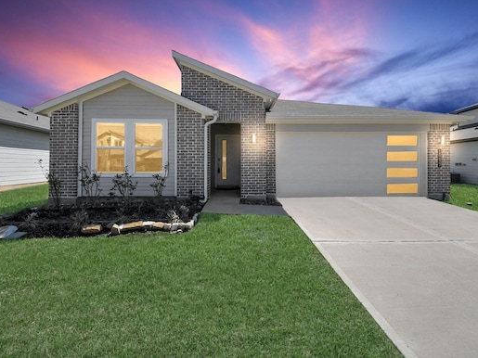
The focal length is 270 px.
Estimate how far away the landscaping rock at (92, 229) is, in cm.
535.2
